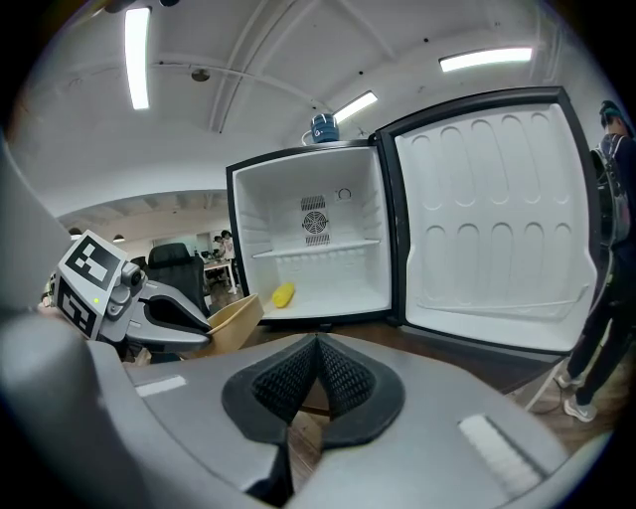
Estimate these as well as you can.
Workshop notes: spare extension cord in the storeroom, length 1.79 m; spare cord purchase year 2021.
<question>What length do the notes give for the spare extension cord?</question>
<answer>1.79 m</answer>
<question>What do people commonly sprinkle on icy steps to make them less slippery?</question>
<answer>Salt or sand</answer>
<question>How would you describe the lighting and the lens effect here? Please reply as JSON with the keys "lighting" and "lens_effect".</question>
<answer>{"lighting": "bright indoor ceiling lights", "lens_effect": "strong fisheye distortion with dark corners"}</answer>
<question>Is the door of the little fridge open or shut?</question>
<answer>The fridge door is wide open.</answer>
<question>Tell me whether the surface at (274, 296) is closer to the camera than the surface at (440, 167). True or false?</question>
<answer>false</answer>
<question>Estimate how far the surface at (211, 232) lies from the surface at (262, 131) in the physical scene.</question>
<answer>approx. 326.0 centimetres</answer>
<question>The container near (232, 320) closer than the surface at (398, 364)? True or false?</question>
<answer>false</answer>
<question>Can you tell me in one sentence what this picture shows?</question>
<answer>A fisheye view from a gripper shows an open mini fridge with a yellow item inside, a second robotic gripper holding a tan container on the left, and a person standing at the right edge.</answer>
